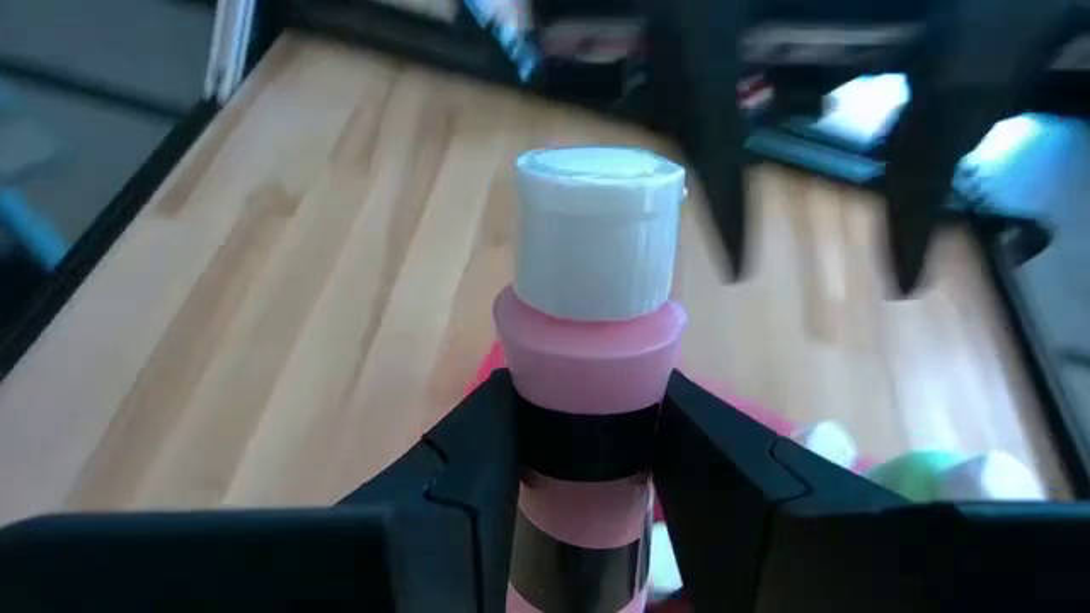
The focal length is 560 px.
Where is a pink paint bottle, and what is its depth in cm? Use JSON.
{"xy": [590, 368], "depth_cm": 8.3}
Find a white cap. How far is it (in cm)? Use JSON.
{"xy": [598, 230], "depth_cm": 7.9}
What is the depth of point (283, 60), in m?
0.508
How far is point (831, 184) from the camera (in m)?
0.576
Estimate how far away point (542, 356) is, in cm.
8.4
